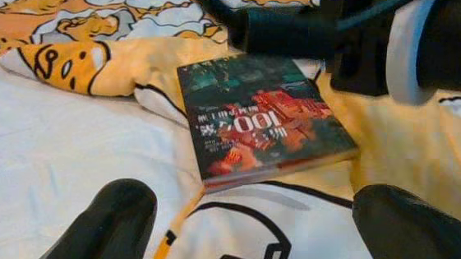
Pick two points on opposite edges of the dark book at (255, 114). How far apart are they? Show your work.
Real span ≈ 13.9 cm
Endpoints: (190, 129), (322, 99)
Apparent span = sqrt((322 - 190)^2 + (129 - 99)^2) = 135 px
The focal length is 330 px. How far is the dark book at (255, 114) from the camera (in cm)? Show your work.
Depth = focal length * real span / apparent span = 330 * 13.9 / 135 = 34.0 cm
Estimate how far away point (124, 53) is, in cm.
42.8
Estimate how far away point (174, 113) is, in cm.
36.7
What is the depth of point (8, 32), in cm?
55.4
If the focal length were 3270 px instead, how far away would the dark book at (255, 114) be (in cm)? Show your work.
Depth = focal length * real span / apparent span = 3270 * 13.9 / 135 = 336.7 cm
